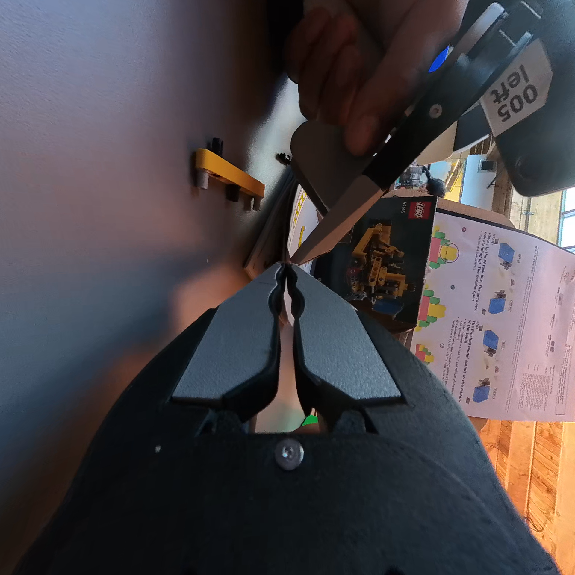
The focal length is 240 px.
Which is farther away in this picture, point (x=151, y=378) or point (x=513, y=379)?
Point (x=513, y=379).
What's the front-to-back distance from point (x=217, y=405) to point (x=394, y=28), relative to the camera in cm? A rough figure will do.
6cm.
For this image, determine the depth of point (x=162, y=254). Measure in cm. A rough figure will do.
10cm.
